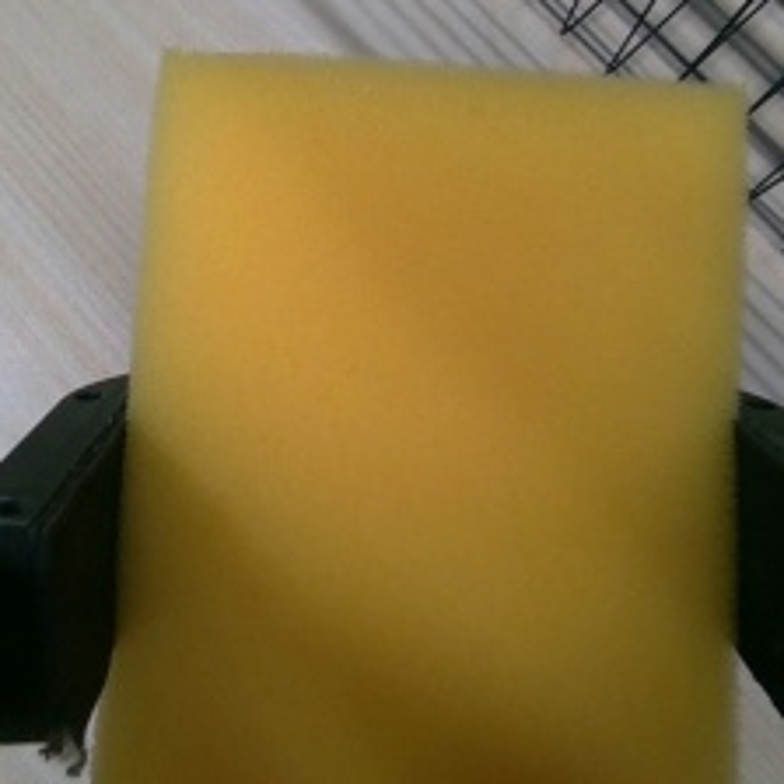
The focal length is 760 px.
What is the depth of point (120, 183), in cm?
16.5
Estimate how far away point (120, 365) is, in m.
0.159
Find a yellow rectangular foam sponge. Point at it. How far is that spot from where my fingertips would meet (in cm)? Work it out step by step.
Where the fingertips would meet: pixel (394, 408), depth ≈ 11.2 cm
Yellow rectangular foam sponge: pixel (425, 540), depth ≈ 8.0 cm
Forward = object depth - fingertip depth = 8.0 - 11.2 = -3.2 cm
Right of the fingertips ≈ 0.1 cm
Down from the fingertips ≈ 1.2 cm
Total distance = √(forward² + right² + down²) = √((-3.2)² + 0.1² + 1.2²) = 3.4 cm
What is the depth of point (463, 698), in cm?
8.0
